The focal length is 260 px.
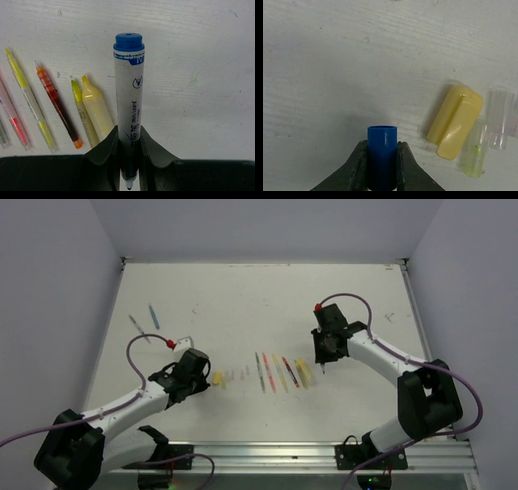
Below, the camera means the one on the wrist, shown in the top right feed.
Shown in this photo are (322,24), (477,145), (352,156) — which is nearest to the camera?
(352,156)

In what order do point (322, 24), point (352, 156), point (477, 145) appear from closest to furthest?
1. point (352, 156)
2. point (322, 24)
3. point (477, 145)

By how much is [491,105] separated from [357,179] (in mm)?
112

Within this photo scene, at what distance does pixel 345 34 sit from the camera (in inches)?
5.92

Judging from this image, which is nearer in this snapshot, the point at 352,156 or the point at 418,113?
the point at 352,156

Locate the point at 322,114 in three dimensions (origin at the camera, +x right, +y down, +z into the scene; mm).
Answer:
(-40, 11, 156)

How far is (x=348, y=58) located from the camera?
0.153m

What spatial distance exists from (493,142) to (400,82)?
8.1 centimetres

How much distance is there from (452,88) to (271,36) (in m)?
0.108

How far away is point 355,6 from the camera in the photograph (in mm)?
149

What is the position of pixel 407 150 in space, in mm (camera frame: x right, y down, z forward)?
(9, 28, 131)

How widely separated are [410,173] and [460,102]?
0.224 ft

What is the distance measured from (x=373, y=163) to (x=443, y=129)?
51mm

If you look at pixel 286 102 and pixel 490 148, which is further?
pixel 490 148

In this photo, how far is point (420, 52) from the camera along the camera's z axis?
0.159 m

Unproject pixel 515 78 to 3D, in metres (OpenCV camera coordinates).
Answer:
(0.086, -0.012, 0.173)

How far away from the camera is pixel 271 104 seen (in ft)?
0.492

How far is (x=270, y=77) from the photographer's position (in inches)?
5.81

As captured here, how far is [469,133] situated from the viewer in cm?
17.3

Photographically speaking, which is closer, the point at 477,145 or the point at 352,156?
the point at 352,156

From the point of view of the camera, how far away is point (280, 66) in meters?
0.148

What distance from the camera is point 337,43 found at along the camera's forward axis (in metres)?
0.151

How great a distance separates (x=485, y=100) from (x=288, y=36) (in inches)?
5.03
